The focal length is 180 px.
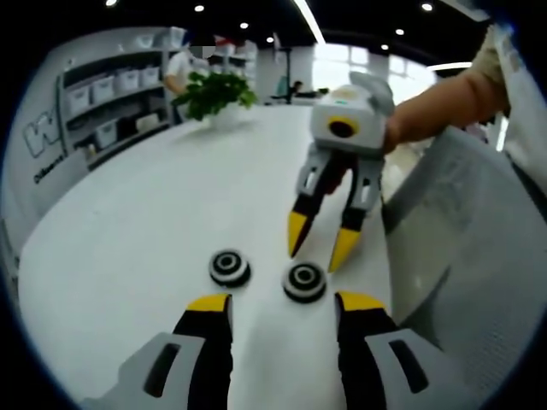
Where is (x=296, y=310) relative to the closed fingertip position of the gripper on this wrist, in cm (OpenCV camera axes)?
(1.2, 3.9, 4.2)

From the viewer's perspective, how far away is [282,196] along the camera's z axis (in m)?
0.311

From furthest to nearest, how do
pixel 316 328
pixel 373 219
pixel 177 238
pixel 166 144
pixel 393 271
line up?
pixel 393 271, pixel 166 144, pixel 373 219, pixel 177 238, pixel 316 328

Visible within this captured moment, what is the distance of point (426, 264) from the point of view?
1127mm

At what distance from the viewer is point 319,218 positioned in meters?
0.265

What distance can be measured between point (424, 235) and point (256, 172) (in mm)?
1836

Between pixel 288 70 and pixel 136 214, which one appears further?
pixel 288 70

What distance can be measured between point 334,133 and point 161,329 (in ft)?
0.858

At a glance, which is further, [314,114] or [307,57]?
[307,57]

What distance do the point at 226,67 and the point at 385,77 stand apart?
13.416 ft

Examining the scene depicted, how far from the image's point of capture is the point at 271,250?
0.715 feet

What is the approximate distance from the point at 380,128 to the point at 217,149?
49.3 centimetres

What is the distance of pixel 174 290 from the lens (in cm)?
16.6

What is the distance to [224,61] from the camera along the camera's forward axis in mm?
2443

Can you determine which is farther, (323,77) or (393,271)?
(323,77)

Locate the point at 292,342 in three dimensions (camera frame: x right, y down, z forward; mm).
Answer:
(12, 118, 131)

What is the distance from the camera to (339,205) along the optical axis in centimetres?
28.9

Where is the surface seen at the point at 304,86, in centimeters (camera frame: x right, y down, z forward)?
(70.6, -349.3, 425.8)

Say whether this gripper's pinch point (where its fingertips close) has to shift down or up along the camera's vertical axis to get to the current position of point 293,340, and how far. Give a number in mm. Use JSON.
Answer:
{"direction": "down", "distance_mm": 58}

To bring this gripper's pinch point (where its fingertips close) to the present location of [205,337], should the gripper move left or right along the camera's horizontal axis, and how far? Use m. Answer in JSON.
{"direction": "left", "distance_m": 0.036}

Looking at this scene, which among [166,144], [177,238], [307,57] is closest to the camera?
[177,238]

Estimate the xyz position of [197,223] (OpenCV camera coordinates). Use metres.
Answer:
(-0.126, 0.020, 0.256)

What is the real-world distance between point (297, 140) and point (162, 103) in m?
2.713

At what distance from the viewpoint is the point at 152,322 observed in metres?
0.130

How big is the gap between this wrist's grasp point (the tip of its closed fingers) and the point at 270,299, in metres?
0.061

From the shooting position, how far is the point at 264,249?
219 mm

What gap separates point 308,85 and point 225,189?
527.7cm
